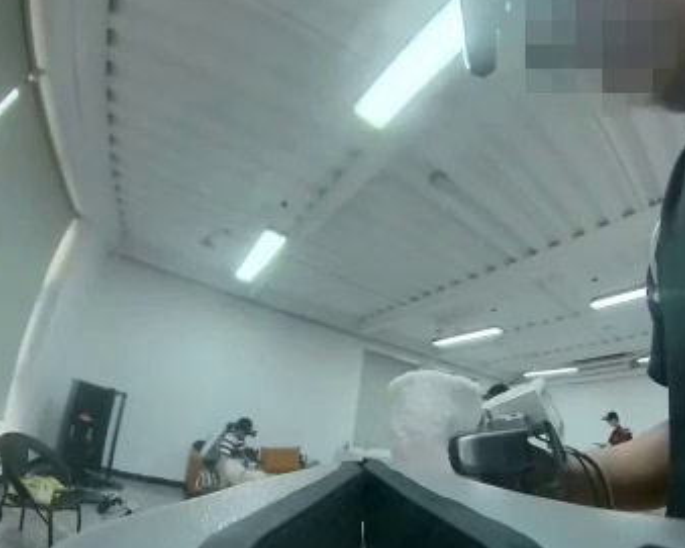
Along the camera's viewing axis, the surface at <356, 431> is 4.63 m out.
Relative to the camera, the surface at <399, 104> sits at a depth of 1.39 m.
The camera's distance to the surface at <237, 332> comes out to 4.24 m.
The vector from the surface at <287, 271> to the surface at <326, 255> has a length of 0.79 m.
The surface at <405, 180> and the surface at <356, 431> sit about 4.07 m from each other.
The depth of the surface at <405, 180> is 2.31 m.
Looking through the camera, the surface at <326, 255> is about 3.50 m away.
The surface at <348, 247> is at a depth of 3.29 m.
